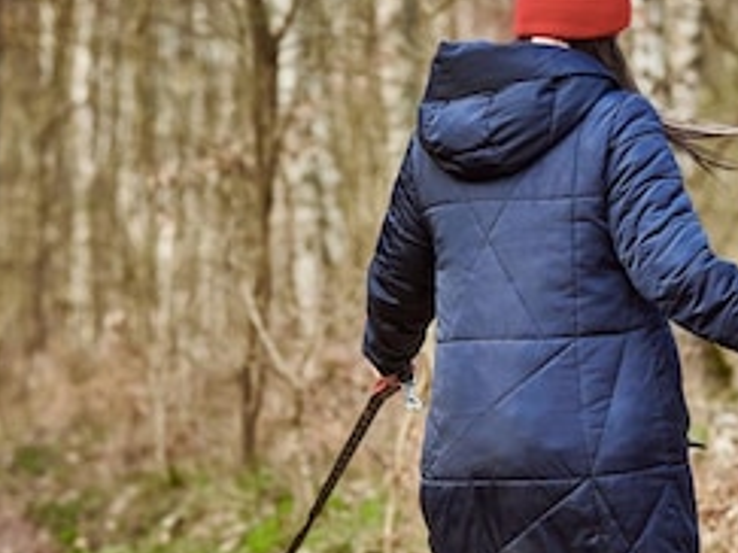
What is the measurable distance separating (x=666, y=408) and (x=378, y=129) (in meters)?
14.4

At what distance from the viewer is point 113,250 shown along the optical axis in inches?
1049

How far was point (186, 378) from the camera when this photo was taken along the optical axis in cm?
1573

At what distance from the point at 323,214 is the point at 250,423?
5.07 metres

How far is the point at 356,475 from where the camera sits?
1306 centimetres

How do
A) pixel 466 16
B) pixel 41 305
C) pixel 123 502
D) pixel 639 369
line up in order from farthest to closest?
pixel 41 305 > pixel 123 502 > pixel 466 16 > pixel 639 369

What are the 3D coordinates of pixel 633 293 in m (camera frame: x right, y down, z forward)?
(0.60, 0.04, 4.73)

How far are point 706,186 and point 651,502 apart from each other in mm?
11789

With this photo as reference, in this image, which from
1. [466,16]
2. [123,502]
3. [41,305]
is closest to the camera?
[466,16]

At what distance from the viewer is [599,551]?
15.2 ft

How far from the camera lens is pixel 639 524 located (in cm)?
462

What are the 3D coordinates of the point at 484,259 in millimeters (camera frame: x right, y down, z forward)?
(269, -39, 4835)

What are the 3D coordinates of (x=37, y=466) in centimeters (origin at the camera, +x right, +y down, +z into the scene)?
(-271, 156, 1722)

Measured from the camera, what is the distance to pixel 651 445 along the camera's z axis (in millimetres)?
4642

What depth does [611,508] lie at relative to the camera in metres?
4.61

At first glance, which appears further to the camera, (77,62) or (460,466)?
(77,62)

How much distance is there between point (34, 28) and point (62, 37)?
830 millimetres

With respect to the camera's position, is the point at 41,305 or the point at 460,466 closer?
the point at 460,466

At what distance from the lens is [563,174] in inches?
188

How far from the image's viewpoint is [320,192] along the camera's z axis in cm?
1850

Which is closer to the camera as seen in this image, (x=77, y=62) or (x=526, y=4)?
(x=526, y=4)

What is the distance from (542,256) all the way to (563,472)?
0.50 metres

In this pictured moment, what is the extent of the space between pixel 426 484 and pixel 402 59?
11.6 meters
